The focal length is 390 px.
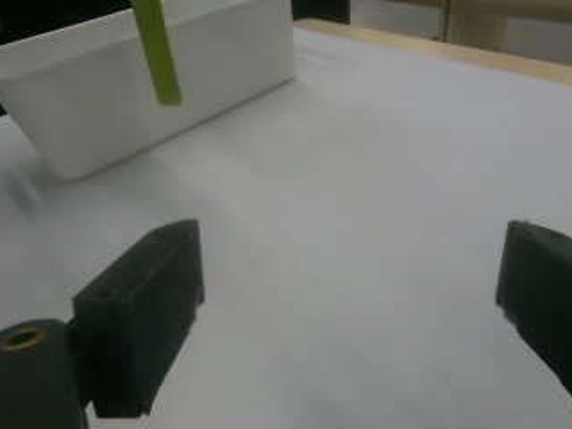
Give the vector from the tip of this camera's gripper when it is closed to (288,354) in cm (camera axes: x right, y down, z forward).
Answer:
(-1.5, 6.3, 8.1)

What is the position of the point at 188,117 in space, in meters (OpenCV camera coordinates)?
(-0.091, -0.092, 0.374)

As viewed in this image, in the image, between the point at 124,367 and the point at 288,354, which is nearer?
the point at 124,367

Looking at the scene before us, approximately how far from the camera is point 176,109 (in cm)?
36.3

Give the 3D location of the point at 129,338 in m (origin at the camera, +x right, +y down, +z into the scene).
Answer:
(-0.026, 0.021, 0.068)

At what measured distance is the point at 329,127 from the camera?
349 millimetres

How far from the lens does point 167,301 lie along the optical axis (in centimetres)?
8.0

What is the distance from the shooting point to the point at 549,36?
1922 millimetres

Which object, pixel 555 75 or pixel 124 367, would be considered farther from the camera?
pixel 555 75

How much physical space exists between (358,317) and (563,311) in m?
0.133

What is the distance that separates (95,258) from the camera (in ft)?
0.878

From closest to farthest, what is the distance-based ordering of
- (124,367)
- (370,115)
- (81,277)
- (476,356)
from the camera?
(124,367) → (476,356) → (81,277) → (370,115)

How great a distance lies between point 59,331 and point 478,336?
0.585 ft

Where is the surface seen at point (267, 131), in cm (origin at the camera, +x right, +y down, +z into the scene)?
(-1.7, -7.6, 35.9)

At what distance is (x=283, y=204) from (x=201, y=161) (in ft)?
0.324

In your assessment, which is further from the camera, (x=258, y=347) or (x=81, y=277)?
(x=81, y=277)

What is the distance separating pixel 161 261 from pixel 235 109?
0.343 metres

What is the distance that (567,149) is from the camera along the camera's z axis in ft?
0.901

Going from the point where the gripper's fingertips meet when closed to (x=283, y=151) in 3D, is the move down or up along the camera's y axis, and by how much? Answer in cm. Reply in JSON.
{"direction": "up", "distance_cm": 6.0}

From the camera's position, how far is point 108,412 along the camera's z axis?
0.072m

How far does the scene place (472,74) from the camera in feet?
1.272

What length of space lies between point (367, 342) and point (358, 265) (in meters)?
0.050

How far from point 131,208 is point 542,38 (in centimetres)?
237.6

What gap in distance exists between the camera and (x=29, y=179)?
0.358 metres

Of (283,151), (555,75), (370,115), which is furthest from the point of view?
(555,75)

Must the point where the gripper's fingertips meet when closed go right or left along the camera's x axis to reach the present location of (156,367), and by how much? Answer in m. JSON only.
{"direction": "left", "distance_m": 0.042}

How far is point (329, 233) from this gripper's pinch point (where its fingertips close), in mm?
140
